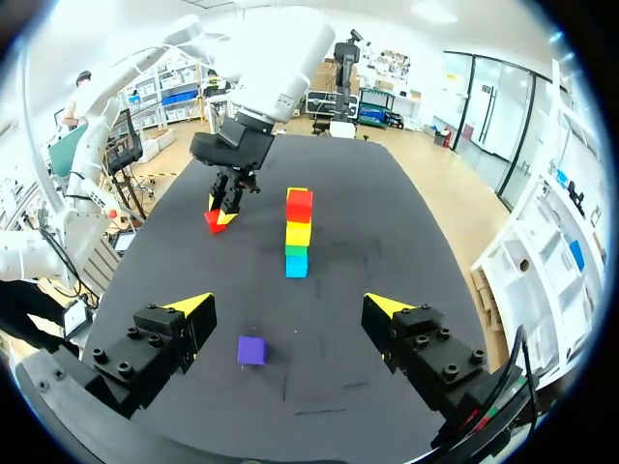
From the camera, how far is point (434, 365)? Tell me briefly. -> 0.040 m.
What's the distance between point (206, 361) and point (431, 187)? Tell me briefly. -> About 2.538 m.
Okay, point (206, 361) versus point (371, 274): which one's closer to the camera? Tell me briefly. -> point (206, 361)
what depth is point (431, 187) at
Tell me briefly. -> 1.988 m from the camera.
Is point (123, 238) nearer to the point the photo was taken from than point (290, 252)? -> No.
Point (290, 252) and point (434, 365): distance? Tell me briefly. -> Roughly 0.251 m in a straight line.
